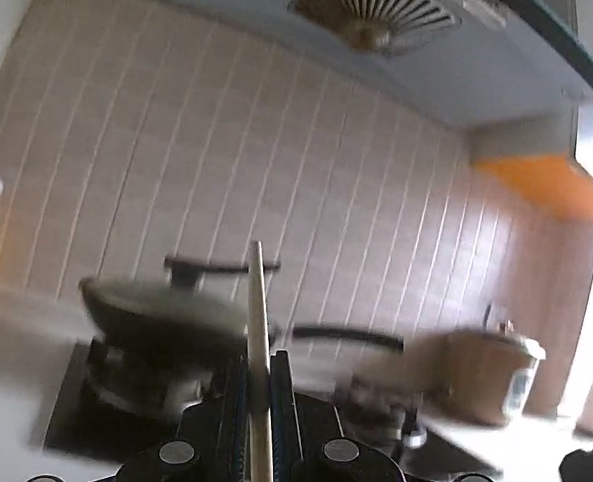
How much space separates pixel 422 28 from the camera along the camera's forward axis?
0.785 meters

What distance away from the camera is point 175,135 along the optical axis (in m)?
0.877

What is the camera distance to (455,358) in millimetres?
1080

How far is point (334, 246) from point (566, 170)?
657 mm

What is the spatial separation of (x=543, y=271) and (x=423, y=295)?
0.580 meters

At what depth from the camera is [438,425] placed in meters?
0.870

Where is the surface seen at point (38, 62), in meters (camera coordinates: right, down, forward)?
(-0.542, -0.394, 0.748)

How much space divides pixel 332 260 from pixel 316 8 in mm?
581

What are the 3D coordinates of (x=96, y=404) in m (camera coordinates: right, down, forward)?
(-0.263, 0.216, 0.498)

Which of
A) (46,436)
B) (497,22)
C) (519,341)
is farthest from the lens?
(519,341)

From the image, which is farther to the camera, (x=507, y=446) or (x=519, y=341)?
(x=519, y=341)

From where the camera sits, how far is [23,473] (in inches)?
11.62

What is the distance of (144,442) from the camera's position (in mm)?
448

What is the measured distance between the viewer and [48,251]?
0.782 metres

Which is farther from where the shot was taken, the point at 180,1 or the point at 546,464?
the point at 180,1

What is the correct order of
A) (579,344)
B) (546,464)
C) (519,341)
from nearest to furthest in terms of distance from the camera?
(546,464) → (519,341) → (579,344)

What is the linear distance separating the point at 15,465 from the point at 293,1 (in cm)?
94.3

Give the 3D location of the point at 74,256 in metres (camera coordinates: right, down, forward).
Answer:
(-0.456, 0.028, 0.805)

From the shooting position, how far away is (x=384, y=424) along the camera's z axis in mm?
721

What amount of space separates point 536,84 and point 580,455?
865 millimetres

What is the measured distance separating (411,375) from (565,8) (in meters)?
1.156

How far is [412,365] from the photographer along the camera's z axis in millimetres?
1147

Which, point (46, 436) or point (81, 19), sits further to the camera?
point (81, 19)
